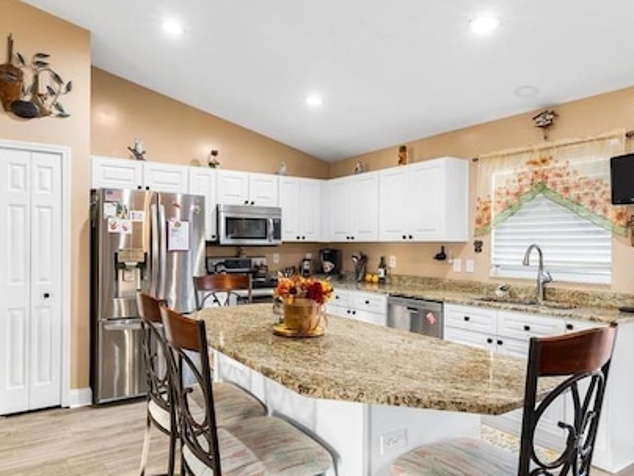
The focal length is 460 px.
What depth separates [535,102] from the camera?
391 cm

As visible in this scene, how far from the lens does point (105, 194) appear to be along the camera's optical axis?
12.4 ft

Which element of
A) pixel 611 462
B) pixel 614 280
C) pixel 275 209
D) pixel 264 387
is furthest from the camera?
pixel 275 209

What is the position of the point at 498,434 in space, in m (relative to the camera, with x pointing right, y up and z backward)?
(1.30, -1.42, -3.42)

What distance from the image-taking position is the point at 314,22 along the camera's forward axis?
3.28 metres

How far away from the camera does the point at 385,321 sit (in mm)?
4516

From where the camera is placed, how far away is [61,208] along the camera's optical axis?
12.2 ft

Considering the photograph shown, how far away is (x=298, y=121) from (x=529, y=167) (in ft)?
7.84

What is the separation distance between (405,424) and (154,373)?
3.55 feet

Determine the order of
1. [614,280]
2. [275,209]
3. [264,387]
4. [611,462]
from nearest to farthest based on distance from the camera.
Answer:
[264,387]
[611,462]
[614,280]
[275,209]

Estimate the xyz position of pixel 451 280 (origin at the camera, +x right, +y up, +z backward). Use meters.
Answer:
(1.33, -0.43, -4.73)

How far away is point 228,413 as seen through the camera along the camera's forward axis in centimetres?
196

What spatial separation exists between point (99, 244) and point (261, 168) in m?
2.38

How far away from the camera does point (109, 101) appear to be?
460 cm

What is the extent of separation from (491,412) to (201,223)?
3.52 metres

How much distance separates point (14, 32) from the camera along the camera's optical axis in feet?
11.7

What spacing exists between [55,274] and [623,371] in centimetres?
423

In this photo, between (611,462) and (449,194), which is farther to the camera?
(449,194)

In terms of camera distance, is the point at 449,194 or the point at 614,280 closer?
the point at 614,280

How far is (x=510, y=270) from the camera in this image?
4.28m

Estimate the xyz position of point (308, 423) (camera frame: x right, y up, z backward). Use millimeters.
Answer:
(-39, -732, -1811)

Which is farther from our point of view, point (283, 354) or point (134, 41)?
point (134, 41)

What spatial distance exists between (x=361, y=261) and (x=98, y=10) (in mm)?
3791
